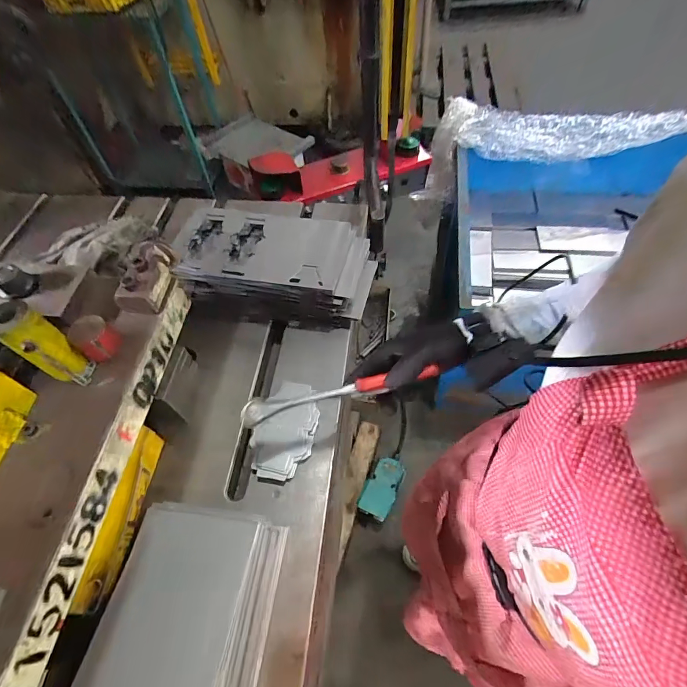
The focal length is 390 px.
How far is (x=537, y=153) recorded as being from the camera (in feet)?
4.859

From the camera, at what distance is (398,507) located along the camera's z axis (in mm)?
1276

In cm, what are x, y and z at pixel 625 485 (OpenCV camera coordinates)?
(14.2, 7.2, 19.8)

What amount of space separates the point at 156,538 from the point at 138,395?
16.8cm

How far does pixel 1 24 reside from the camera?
1.191m

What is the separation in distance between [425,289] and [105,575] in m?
1.834

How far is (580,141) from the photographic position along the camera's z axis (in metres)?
1.437

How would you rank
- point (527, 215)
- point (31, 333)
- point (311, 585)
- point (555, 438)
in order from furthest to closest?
point (527, 215) > point (311, 585) > point (31, 333) > point (555, 438)

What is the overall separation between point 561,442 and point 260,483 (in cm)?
36.7

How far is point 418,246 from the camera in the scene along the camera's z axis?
1.772 meters

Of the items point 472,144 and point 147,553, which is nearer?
point 147,553

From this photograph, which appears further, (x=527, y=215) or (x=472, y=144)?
(x=527, y=215)

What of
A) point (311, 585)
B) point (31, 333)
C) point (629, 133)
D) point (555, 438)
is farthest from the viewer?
point (629, 133)

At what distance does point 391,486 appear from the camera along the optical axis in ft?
4.126

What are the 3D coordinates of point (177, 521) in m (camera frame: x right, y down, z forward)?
(-0.198, 0.213, 0.470)

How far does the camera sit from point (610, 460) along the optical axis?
0.205 metres

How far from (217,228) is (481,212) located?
1.310m

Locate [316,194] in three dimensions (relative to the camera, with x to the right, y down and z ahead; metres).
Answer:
(-0.083, -0.458, 1.211)

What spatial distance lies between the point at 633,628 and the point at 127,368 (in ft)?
1.524

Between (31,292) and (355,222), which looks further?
(355,222)

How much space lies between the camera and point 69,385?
430mm

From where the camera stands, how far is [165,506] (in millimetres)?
445

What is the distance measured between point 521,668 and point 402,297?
176.7 cm
